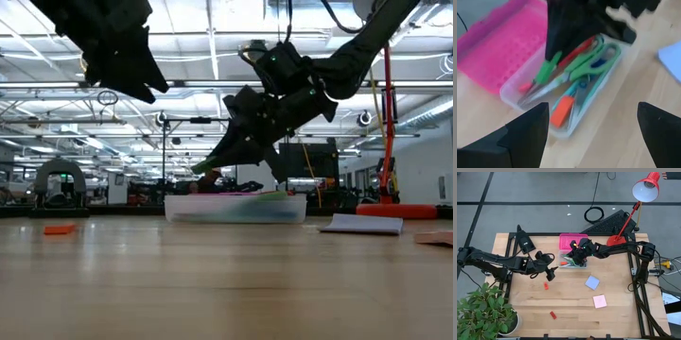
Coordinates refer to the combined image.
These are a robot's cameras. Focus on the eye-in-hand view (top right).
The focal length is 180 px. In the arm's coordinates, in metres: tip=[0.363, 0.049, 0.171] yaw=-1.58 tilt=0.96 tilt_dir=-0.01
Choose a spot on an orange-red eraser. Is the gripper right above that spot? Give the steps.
Orange-red eraser: pixel (561, 113)
Where the gripper would land: (586, 166)
Offset right in the image ≈ -0.037 m
Offset up in the image ≈ 0.072 m
Image right, in the arm's axes = (cos(yaw), sin(yaw)) = (cos(-1.58), sin(-1.58)) = (-0.009, -1.000)
Image up, in the arm's axes = (-sin(yaw), cos(yaw)) = (1.000, -0.009)
Move = offset right * image right + offset up * image up = -0.037 * (-0.009, -1.000) + 0.072 * (1.000, -0.009) = (0.072, 0.036) m
New position = tip + move = (0.363, 0.049) + (0.072, 0.036) = (0.435, 0.085) m
Distance to move = sqrt(0.072^2 + 0.036^2) = 0.080 m
Lined up (within 0.02 m)? 0.080 >= 0.02, so no
